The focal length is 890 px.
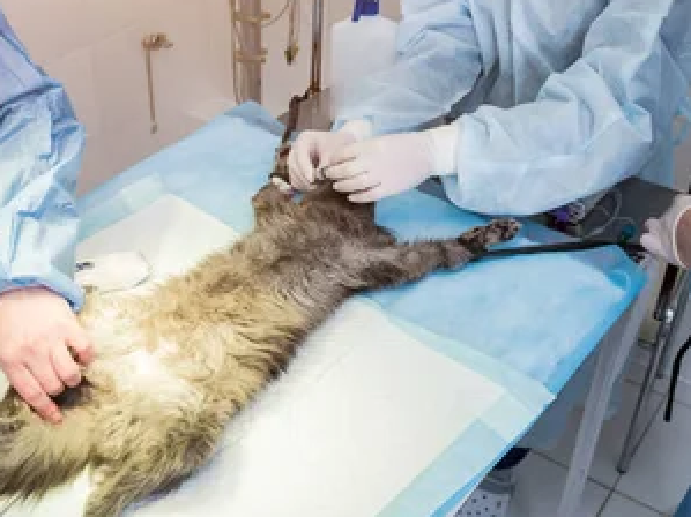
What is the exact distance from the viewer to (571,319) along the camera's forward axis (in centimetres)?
157

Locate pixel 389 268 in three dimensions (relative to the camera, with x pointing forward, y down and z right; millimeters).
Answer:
(1651, 17, 77)

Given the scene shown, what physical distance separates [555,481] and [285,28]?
197 centimetres

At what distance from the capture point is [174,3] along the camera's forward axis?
3460 millimetres

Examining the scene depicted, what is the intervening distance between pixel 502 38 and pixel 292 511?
1162 millimetres

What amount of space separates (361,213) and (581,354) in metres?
0.50

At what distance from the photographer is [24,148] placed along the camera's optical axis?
1.52 meters

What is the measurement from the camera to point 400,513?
1.24m

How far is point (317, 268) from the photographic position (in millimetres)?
1669

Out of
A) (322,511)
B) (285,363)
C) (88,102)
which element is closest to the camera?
(322,511)

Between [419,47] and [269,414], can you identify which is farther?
[419,47]

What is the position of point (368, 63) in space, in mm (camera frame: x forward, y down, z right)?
(2129, -472, 54)

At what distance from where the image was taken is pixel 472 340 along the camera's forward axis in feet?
5.01

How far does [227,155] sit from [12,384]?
30.7 inches

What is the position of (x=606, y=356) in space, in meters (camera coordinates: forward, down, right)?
(1.99, 0.20, 0.55)

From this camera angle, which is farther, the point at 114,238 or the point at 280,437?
the point at 114,238

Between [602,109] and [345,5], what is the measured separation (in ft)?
6.32

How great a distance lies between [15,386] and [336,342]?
0.53m

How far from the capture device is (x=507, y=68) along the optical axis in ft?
6.46

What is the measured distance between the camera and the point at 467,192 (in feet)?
5.71

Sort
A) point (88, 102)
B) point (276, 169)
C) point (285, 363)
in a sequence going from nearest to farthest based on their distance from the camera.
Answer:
point (285, 363) < point (276, 169) < point (88, 102)

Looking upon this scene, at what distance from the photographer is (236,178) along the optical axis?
6.19 feet

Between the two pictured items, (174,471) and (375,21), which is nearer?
(174,471)
